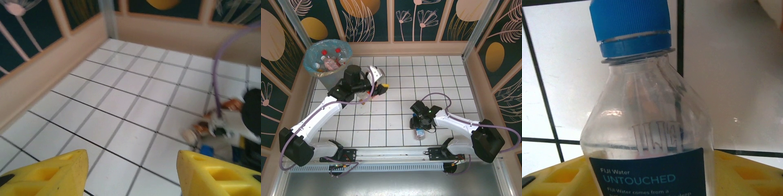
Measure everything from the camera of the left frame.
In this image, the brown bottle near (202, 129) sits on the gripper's right.
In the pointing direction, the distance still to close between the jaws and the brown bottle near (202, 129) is 0.24 meters.
